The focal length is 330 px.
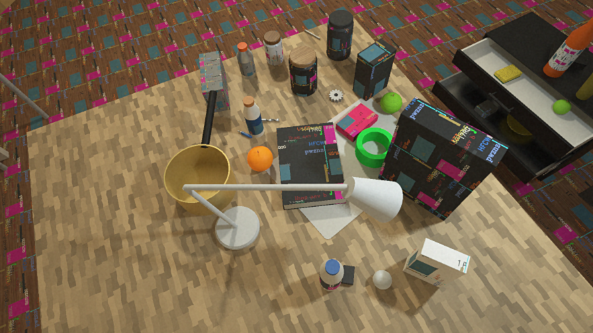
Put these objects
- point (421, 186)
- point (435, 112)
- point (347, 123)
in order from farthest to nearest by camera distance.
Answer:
1. point (347, 123)
2. point (421, 186)
3. point (435, 112)

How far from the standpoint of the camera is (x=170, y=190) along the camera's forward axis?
85.7 cm

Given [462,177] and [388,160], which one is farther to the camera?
[388,160]

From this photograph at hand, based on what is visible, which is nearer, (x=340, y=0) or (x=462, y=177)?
(x=462, y=177)

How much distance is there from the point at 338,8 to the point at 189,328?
234.4cm

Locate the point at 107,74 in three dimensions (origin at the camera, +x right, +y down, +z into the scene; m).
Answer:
(-1.268, -0.615, 2.238)

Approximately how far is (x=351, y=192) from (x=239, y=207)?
40.2 centimetres

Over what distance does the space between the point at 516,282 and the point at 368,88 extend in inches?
24.72

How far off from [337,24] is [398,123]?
48.5cm

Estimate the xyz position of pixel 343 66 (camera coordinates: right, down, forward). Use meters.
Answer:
(0.159, -0.341, 1.135)

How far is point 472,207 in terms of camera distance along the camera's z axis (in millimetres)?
868

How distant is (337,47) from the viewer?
42.87 inches

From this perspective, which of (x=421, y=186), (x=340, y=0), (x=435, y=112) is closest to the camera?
(x=435, y=112)

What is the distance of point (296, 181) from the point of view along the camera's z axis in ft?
2.920

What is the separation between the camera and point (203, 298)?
791 millimetres

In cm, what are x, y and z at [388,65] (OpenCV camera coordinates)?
(27.3, -29.8, 98.4)

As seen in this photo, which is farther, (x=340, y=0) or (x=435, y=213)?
(x=340, y=0)

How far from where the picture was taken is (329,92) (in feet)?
3.491

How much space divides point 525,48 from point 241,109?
1.371 meters

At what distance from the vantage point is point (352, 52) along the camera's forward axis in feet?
3.822

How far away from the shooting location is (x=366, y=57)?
3.072 ft

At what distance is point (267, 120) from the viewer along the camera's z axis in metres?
1.034

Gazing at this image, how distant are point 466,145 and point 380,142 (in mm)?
356
